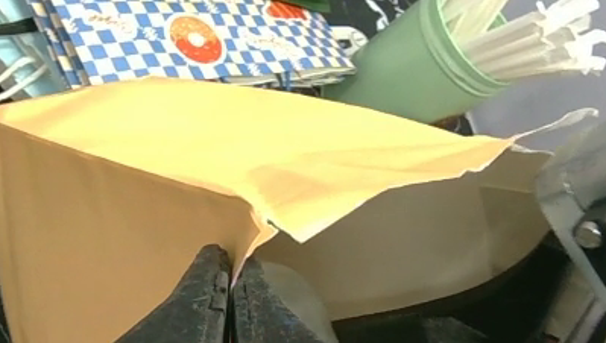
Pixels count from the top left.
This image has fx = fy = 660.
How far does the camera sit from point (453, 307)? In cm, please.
24.8
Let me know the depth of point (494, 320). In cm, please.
24.0
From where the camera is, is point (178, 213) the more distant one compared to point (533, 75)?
no
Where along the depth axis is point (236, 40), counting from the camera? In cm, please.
51.5
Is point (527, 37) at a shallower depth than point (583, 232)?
no
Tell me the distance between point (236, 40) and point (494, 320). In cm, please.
33.9
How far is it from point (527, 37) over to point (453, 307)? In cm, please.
33.4
